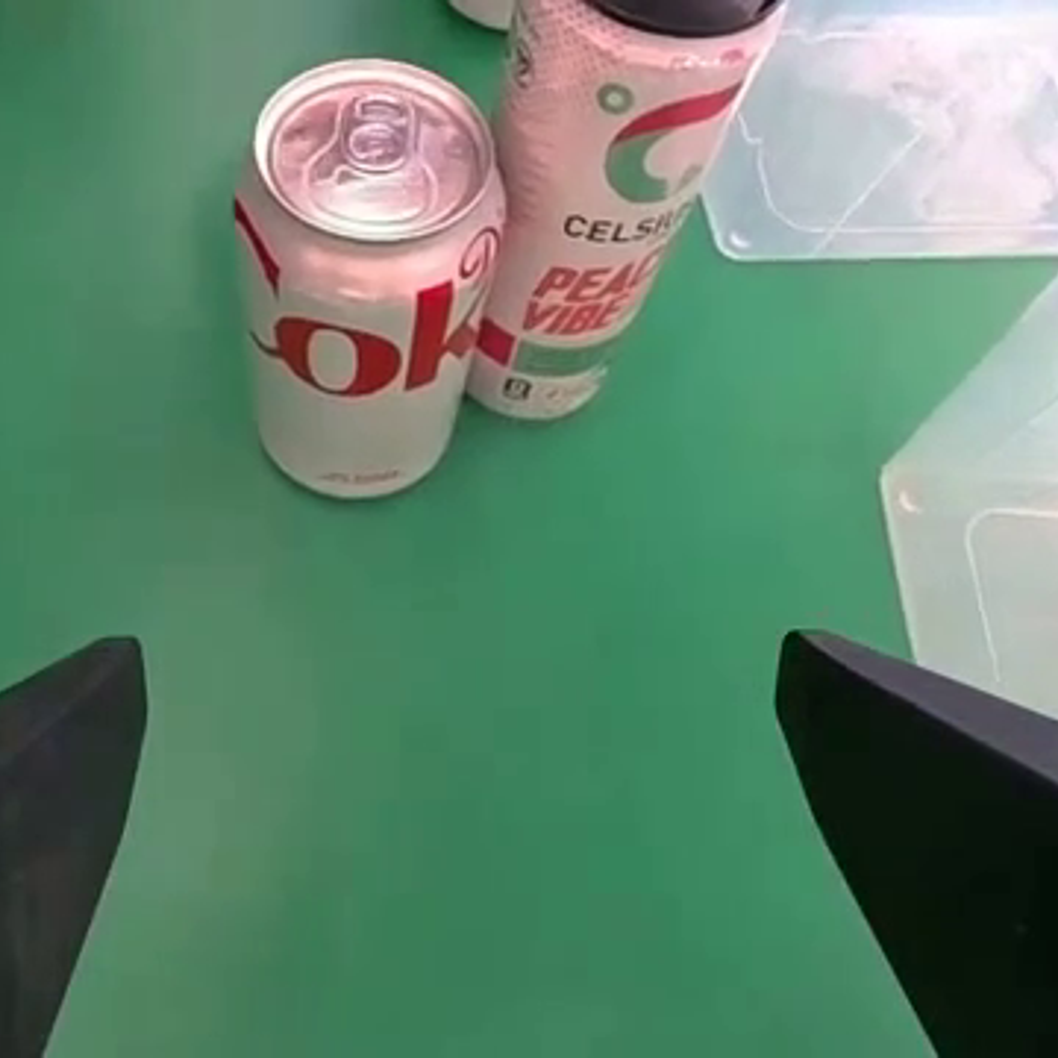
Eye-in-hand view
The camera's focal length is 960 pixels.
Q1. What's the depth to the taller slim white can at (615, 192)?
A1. 22.5 centimetres

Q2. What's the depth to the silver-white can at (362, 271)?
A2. 20.9 centimetres

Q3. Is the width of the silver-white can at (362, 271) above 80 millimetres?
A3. nope

